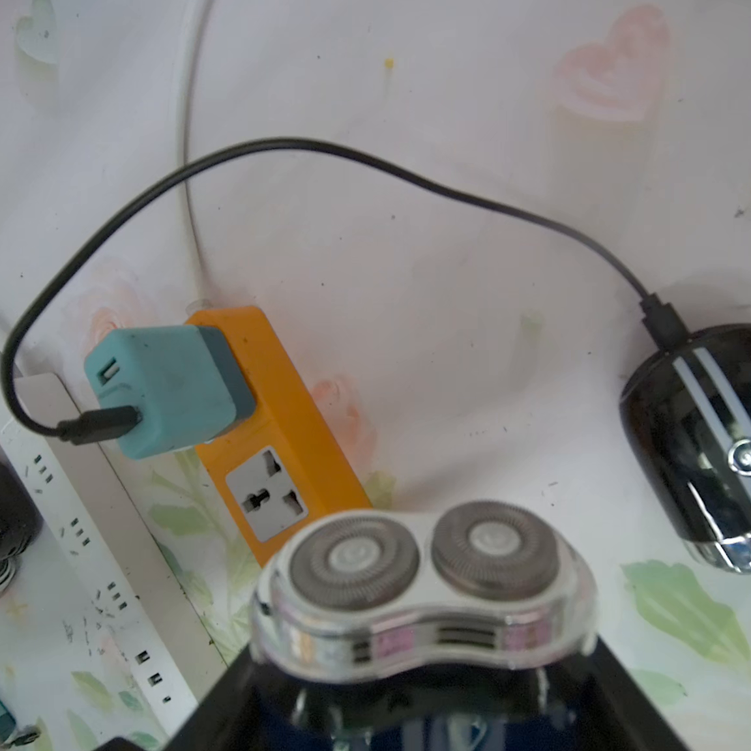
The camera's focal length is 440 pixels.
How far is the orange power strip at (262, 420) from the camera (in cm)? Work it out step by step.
Real size: about 5.8 cm
Edges: (198, 457), (309, 394)
Apparent size = sqrt((309 - 198)^2 + (457 - 394)^2) = 128 px
Distance = focal length * real size / apparent size = 440 * 5.8 / 128 = 19.9 cm
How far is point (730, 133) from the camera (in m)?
0.15
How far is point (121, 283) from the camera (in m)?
0.25
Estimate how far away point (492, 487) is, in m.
0.20
